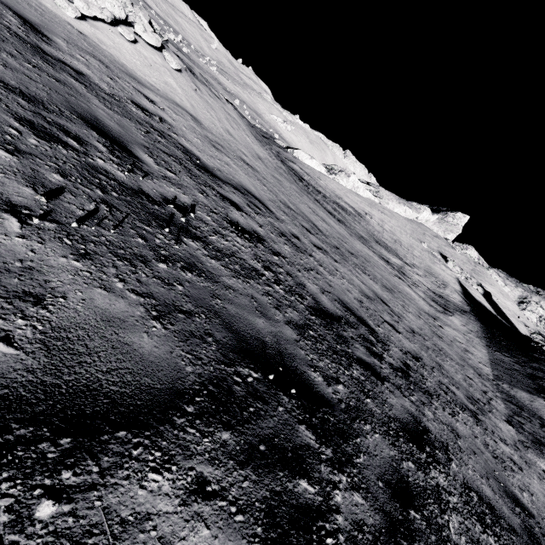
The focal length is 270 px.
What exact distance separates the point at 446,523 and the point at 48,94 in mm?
6777

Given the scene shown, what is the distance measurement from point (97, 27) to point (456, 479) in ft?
45.6

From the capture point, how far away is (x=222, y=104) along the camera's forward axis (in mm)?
13320

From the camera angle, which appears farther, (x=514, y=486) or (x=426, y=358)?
(x=426, y=358)

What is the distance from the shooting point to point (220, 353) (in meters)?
2.18

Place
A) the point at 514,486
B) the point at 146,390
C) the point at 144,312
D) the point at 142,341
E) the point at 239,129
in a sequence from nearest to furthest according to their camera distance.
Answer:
the point at 146,390 < the point at 142,341 < the point at 144,312 < the point at 514,486 < the point at 239,129

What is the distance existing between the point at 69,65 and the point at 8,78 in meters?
2.69

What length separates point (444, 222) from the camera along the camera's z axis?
4681 centimetres

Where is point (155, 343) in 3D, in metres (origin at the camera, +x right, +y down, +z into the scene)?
(-0.78, 0.47, 1.81)

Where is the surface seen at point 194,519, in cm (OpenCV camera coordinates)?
(-35, 111, 122)

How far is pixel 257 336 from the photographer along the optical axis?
109 inches

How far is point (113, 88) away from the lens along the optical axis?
5988 mm

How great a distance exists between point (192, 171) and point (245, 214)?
4.39ft

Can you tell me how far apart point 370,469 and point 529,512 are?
534 cm

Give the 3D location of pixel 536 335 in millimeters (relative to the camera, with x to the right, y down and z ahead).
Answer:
(30859, 7328, 31906)

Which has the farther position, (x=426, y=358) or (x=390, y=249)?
(x=390, y=249)

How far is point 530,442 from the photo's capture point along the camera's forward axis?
30.2 feet

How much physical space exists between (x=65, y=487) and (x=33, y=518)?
0.11m

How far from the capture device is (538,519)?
5.08 m

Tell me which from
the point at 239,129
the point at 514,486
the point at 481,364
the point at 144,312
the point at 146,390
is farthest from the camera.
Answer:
the point at 481,364

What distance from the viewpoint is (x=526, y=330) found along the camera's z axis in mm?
32125

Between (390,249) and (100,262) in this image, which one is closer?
(100,262)

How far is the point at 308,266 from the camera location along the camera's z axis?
20.7ft
